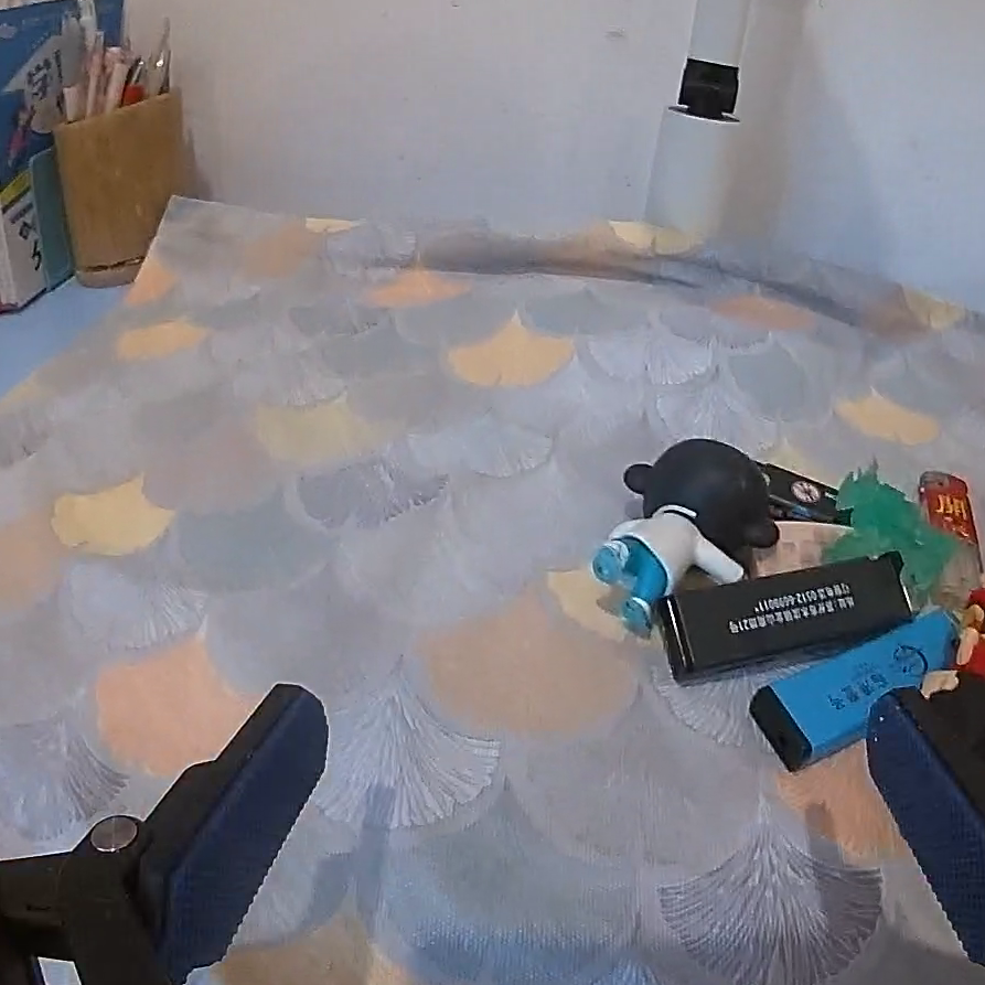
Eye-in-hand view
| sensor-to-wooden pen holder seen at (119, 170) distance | 31.6 cm. |
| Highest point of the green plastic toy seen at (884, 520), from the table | 2.8 cm. |
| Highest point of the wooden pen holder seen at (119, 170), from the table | 10.5 cm. |
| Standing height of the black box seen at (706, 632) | 1.9 cm. |
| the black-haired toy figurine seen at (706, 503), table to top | 3.1 cm. |
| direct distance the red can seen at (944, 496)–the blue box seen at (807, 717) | 13.9 cm. |
